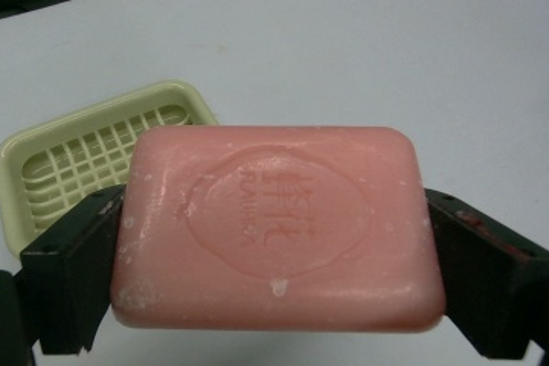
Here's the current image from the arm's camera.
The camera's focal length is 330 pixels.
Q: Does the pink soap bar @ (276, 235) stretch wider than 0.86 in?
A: Yes.
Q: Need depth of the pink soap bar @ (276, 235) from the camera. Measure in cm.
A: Approx. 7.0 cm.
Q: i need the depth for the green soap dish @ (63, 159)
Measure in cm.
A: Approx. 19.6 cm.
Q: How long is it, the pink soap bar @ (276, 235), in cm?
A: Approx. 6.9 cm.
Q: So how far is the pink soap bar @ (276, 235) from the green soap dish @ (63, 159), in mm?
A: Approx. 169 mm.
